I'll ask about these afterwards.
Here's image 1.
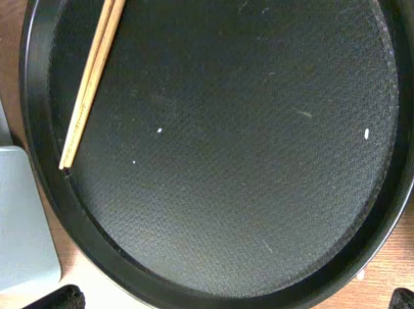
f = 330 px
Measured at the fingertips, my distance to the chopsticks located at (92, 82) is 287 millimeters.
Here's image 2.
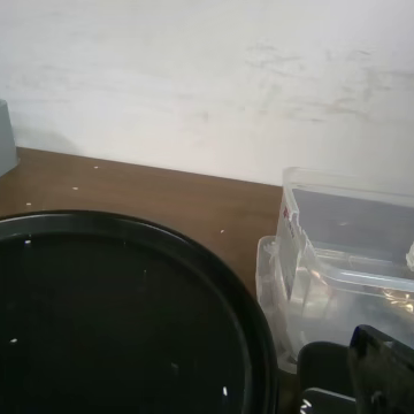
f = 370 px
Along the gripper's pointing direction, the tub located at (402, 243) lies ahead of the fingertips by 298 millimeters.
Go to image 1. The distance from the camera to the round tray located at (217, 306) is 307 millimeters.
